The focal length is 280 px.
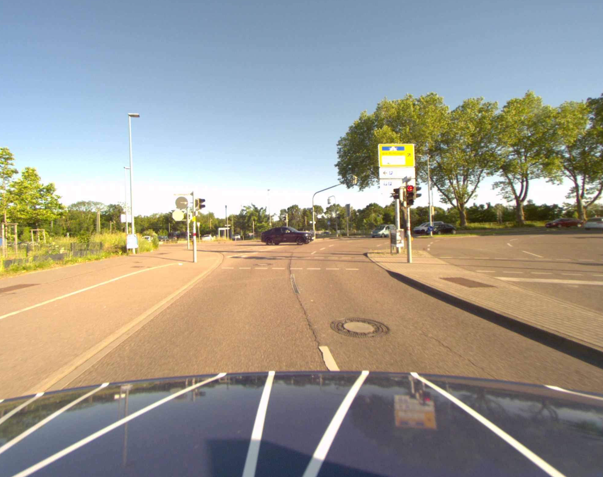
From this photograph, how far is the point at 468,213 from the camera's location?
63.5 metres

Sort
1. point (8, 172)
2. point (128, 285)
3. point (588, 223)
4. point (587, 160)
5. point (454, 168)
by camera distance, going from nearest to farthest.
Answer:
point (128, 285), point (8, 172), point (588, 223), point (454, 168), point (587, 160)

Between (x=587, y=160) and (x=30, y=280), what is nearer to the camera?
(x=30, y=280)

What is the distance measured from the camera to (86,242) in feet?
58.6

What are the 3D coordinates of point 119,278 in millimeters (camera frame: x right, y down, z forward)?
(-6086, 1338, 8589)

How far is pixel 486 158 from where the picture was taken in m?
49.7

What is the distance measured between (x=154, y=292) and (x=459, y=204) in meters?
54.6

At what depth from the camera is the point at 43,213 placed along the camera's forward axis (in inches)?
707

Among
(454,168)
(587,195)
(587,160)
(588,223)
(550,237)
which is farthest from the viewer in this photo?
(587,195)

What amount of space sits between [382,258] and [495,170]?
47.4m

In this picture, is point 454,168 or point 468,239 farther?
point 454,168

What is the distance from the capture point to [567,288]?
25.3 ft

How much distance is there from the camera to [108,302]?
19.9 feet

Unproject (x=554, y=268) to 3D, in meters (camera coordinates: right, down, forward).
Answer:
(8.68, 1.04, 10.76)

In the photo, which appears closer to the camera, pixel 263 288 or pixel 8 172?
pixel 263 288

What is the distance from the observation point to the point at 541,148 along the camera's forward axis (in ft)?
163

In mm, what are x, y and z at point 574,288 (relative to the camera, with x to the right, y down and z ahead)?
(6695, 1231, 7748)

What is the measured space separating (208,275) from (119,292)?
345cm

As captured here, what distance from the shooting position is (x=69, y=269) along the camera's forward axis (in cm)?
1027

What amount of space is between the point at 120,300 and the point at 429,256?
43.5 ft

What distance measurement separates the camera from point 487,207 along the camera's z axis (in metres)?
63.1

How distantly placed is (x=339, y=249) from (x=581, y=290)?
12.9m

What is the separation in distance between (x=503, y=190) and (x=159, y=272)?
59.8m
